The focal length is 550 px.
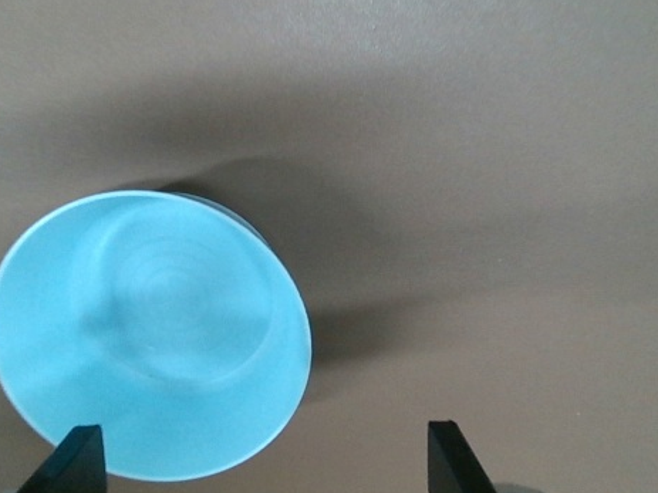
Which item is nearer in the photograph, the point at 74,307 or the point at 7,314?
the point at 7,314

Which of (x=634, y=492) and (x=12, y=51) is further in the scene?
(x=634, y=492)

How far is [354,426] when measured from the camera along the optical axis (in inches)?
10.86

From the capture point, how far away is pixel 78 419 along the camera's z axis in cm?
23.2

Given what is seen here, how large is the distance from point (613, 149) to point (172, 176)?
0.617 feet

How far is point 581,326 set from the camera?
0.262 metres

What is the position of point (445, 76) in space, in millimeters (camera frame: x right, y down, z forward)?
(47, -70, 224)

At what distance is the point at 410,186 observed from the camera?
238mm

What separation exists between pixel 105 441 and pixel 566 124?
0.237m

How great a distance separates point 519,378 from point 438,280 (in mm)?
66

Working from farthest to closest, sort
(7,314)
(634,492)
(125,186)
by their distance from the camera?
(634,492)
(125,186)
(7,314)

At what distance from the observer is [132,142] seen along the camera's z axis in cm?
22.9

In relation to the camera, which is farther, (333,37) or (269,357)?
(269,357)

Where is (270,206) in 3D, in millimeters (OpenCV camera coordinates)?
(-26, -17, 240)

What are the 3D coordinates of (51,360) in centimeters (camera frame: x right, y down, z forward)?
(-11.9, 4.9, 23.1)

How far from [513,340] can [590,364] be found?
0.132 feet

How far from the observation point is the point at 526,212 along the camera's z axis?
0.244 meters

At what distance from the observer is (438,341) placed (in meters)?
0.262

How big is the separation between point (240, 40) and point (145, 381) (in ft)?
0.529

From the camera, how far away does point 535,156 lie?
236mm

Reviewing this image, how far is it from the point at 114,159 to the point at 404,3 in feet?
0.446

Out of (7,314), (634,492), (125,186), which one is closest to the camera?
(7,314)

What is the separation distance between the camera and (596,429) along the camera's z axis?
0.917 ft
